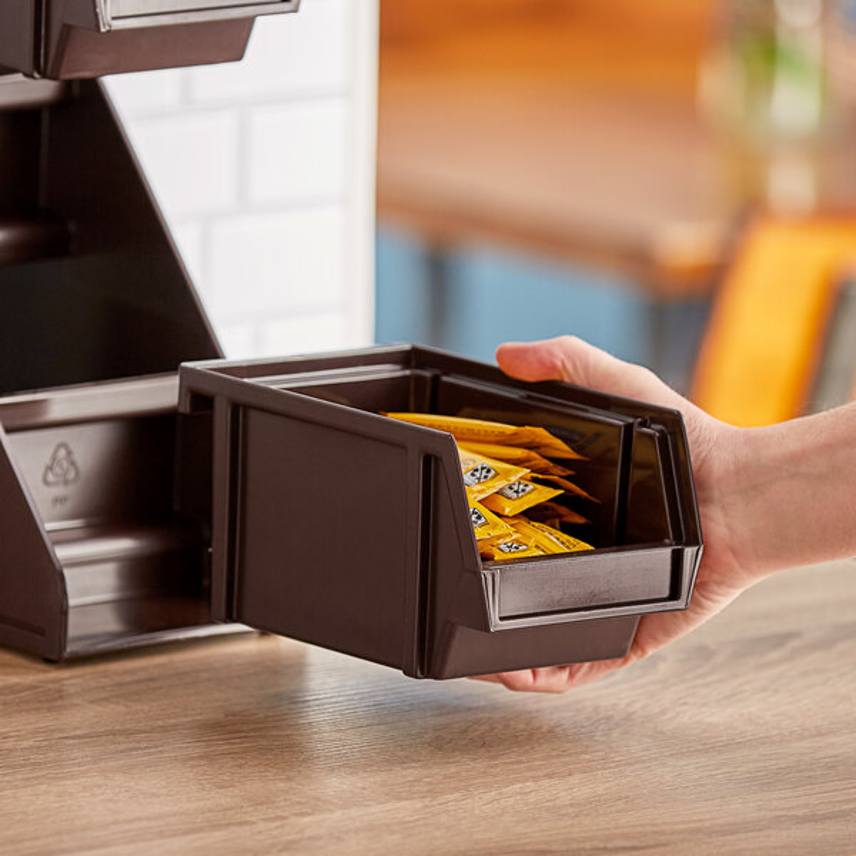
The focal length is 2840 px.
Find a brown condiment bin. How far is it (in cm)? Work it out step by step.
Pixel: (405, 512)
Opposite edges: (183, 470), (696, 559)
Apparent size = sqrt((696 - 183)^2 + (559 - 470)^2) = 521 px
True size: about 25.7 cm
Depth = focal length * true size / apparent size = 2840 * 25.7 / 521 = 140.1 cm
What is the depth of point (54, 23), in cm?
143.4
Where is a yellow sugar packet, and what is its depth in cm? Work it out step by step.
Pixel: (492, 432)
Opposite edges: (385, 414), (581, 455)
Apparent size = sqrt((581 - 385)^2 + (455 - 414)^2) = 200 px
True size: about 10.2 cm
Depth = focal length * true size / apparent size = 2840 * 10.2 / 200 = 144.8 cm
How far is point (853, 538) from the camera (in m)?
1.52
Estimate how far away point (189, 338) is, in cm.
158.4
